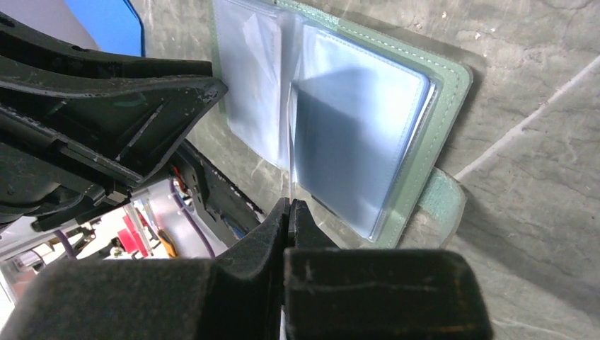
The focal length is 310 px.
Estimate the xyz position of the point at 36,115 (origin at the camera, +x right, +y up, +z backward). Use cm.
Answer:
(-13.4, 2.6, -15.1)

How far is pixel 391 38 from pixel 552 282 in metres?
0.10

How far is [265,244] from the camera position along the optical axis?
0.09 meters

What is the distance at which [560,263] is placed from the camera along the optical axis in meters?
0.10

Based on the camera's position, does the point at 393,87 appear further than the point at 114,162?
No

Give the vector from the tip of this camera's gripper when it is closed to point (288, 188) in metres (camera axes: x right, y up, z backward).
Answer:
(-0.007, 0.005, -0.073)

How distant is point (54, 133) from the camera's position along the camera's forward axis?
0.16 metres

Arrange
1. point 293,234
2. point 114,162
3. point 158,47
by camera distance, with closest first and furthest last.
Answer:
1. point 293,234
2. point 114,162
3. point 158,47

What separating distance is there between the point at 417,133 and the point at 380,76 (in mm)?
26

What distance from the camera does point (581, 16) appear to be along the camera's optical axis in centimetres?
7.7

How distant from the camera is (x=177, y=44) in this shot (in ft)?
0.88

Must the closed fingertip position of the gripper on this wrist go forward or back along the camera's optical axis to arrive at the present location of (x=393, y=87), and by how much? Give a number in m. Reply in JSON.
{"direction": "back", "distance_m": 0.033}

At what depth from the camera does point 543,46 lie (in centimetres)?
8.4

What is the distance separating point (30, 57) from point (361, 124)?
0.18 m

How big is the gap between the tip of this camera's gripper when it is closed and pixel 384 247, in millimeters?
52

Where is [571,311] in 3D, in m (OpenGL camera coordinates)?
(0.094, -0.050, -0.108)

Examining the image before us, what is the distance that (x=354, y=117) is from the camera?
0.14m

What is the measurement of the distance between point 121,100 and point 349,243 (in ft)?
0.52

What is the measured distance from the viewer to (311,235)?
0.10 meters

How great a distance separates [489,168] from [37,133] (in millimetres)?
208

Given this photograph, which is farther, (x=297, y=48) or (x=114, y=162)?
(x=114, y=162)

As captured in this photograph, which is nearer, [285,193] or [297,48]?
[297,48]

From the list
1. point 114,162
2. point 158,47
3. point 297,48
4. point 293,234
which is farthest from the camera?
point 158,47

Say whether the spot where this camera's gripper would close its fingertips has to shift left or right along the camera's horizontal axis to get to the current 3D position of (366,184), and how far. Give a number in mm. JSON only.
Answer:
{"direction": "right", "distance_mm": 35}

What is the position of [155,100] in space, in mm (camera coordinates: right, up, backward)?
(-88, 40, -179)

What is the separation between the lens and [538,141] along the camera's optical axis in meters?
0.09

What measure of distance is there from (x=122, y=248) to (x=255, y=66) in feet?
4.68
